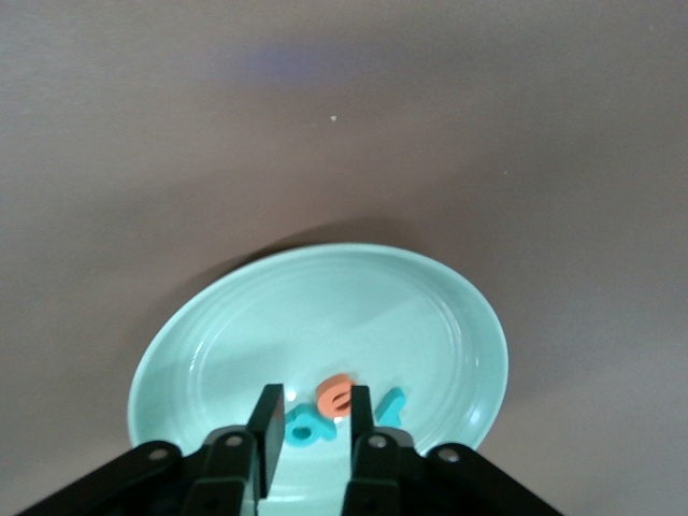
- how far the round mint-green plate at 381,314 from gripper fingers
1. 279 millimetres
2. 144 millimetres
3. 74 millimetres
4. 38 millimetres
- 3. 74 millimetres
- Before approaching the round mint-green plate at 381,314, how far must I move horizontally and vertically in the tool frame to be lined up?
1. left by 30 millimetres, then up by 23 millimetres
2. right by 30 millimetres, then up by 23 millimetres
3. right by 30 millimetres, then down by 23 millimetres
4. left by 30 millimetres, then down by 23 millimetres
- 2. right by 30 millimetres, then up by 23 millimetres
